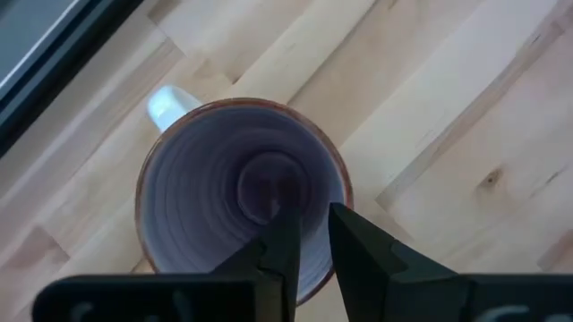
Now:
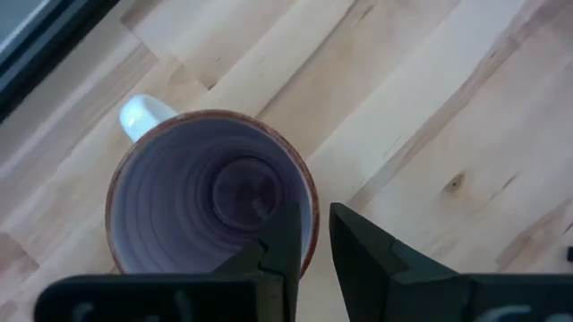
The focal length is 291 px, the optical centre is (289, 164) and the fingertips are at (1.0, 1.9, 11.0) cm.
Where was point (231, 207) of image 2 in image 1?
[256, 203]
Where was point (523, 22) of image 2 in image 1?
[567, 7]
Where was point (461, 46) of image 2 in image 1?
[498, 33]
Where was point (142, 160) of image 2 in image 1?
[170, 151]
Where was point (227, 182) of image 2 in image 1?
[253, 177]
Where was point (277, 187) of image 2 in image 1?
[304, 182]
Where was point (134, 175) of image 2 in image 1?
[163, 167]
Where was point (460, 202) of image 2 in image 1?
[497, 200]
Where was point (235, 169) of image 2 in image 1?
[260, 163]
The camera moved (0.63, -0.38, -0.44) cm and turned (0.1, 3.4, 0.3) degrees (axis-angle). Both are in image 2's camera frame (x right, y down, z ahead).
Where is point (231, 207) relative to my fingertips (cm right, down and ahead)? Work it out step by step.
Same point in image 1: (256, 203)
Lens distortion: small
Without the rotation = (256, 203) rotated by (-0.1, -3.4, -0.3) degrees = (239, 204)
Disparity in x = 239 − 231 = 8 px, too small to triangulate
Depth ≈ 19.9 cm
Right of the camera = (x − centre x) × depth / focal length = (231 − 289) × 19.9 / 291 = -4.0 cm
Down from the camera = (y − centre y) × depth / focal length = (207 − 164) × 19.9 / 291 = 2.9 cm
From the fingertips = (right, down, depth) − fingertips = (-4.0, 2.9, 19.9) − (1.0, 1.9, 11.0) = (-5.0, 1.0, 8.9) cm
If I closed now, would that point be between the fingertips? no
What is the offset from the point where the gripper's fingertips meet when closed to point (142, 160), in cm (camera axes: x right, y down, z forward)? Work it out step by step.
Same point in image 1: (170, 151)
Lens distortion: small
Without the rotation = (170, 151) rotated by (-0.1, -3.4, -0.3) degrees = (149, 152)
Disparity in y = 152 − 160 = -8 px, too small to triangulate
Depth ≈ 11.4 cm
Right of the camera = (x − centre x) × depth / focal length = (142 − 289) × 11.4 / 291 = -5.8 cm
Down from the camera = (y − centre y) × depth / focal length = (160 − 164) × 11.4 / 291 = -0.2 cm
From the fingertips = (right, down, depth) − fingertips = (-5.8, -0.2, 11.4) − (1.0, 1.9, 11.0) = (-6.8, -2.1, 0.4) cm
If I closed now, would that point be between the fingertips? no
